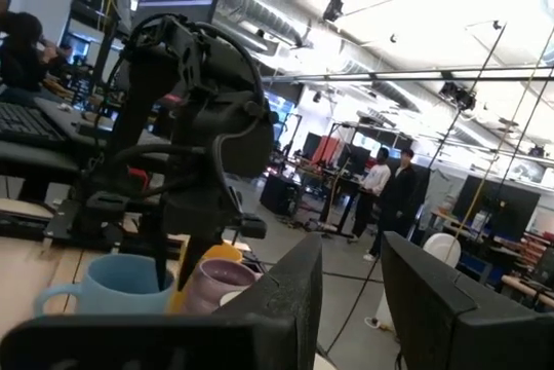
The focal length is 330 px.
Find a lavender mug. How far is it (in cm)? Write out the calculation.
Location: (213, 287)
Endpoints: (184, 303), (239, 264)
Size in the image = √((239 - 184)² + (303 - 264)²) = 67 px
Actual size ≈ 8.6 cm
Distance from the camera = focal length × actual size / size in the image = 330 × 8.6 / 67 = 42.4 cm
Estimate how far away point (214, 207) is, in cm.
33.0
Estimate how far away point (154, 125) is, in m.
1.395
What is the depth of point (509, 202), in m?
2.732
